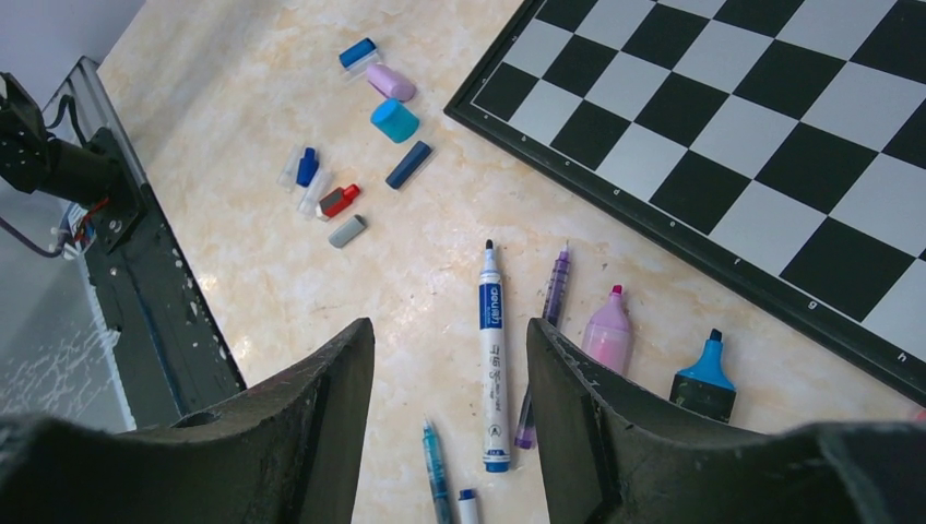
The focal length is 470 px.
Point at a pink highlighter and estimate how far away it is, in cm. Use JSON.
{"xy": [606, 344], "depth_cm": 25.1}
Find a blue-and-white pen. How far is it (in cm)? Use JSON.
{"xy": [496, 439], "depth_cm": 26.4}
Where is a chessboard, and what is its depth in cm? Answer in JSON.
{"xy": [722, 115], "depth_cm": 24.7}
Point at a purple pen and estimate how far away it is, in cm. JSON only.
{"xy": [560, 266], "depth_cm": 28.1}
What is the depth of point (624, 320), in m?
0.25
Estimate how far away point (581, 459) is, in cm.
8.6
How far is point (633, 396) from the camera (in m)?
0.09
